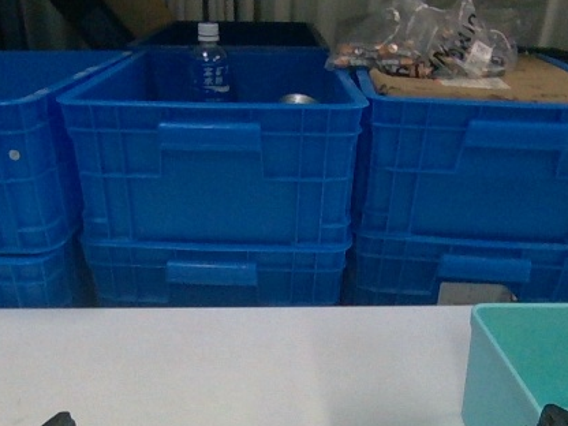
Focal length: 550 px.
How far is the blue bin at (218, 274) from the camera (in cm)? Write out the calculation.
Physical span ≈ 29.4 cm
Opposite edges: (93, 272), (341, 276)
Apparent span = √((341 - 93)² + (276 - 272)²) = 248 px
Depth = focal length × physical span / apparent span = 550 × 29.4 / 248 = 65.2 cm
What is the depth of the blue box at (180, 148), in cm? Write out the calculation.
Physical span ≈ 29.1 cm
Opposite edges: (75, 148), (354, 148)
Apparent span = 354 - 75 = 279 px
Depth = focal length × physical span / apparent span = 550 × 29.1 / 279 = 57.4 cm
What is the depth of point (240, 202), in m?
0.604
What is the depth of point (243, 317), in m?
0.592
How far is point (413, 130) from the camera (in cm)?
59.6
